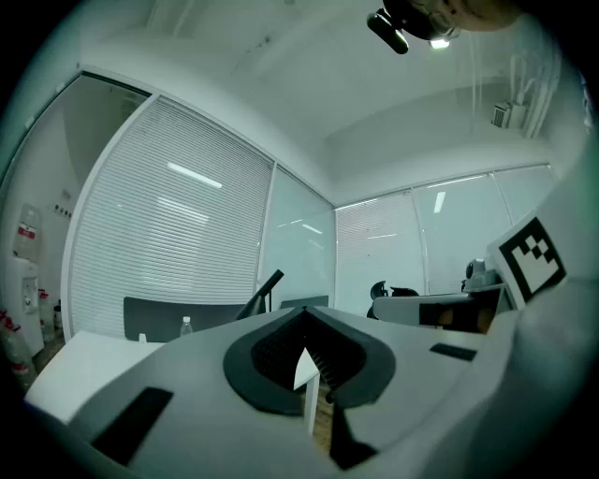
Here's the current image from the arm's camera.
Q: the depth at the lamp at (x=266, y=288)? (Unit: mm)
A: 630 millimeters
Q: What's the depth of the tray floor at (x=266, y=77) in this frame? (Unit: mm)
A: No tray floor in this image
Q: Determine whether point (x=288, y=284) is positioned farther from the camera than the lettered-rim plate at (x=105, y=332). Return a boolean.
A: No lettered-rim plate in this image
